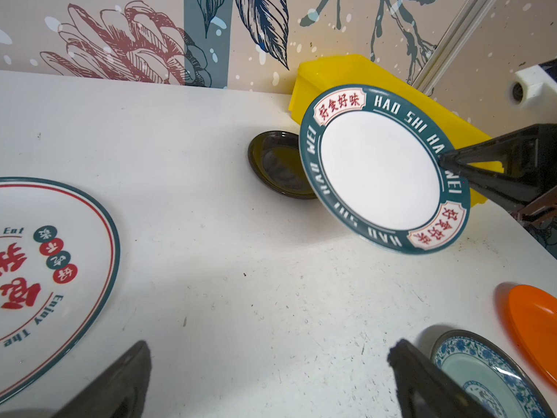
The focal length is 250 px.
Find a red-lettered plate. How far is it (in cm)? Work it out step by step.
Position in the image: (20, 240)
Edge pixels: (20, 178), (20, 389)
Apparent size = 389 - 178 = 211 px
Physical size ≈ 18.8 cm
Depth = focal length × physical size / apparent size = 250 × 18.8 / 211 = 22.3 cm
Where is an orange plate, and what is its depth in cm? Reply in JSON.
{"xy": [535, 306], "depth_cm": 36.6}
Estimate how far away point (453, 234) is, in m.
0.23
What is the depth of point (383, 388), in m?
0.25
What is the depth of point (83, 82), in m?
0.41
